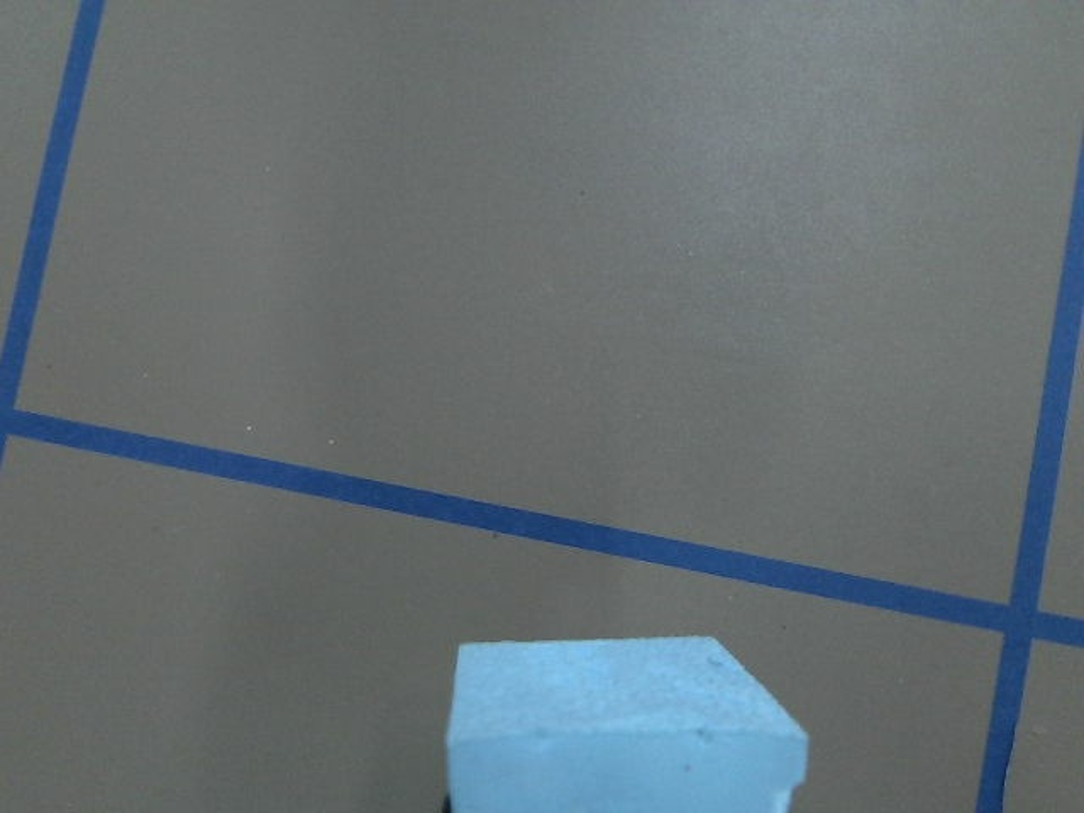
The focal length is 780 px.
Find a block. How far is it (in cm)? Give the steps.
Location: (637, 724)
Edges: (449, 724), (796, 724)
Apparent size = 796 − 449 = 347 px
Actual size ≈ 5.5 cm
Depth = focal length × actual size ÷ apparent size = 780 × 5.5 ÷ 347 = 12.4 cm
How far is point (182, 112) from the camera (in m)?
0.311
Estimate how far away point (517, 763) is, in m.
0.120
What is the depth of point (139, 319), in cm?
30.5
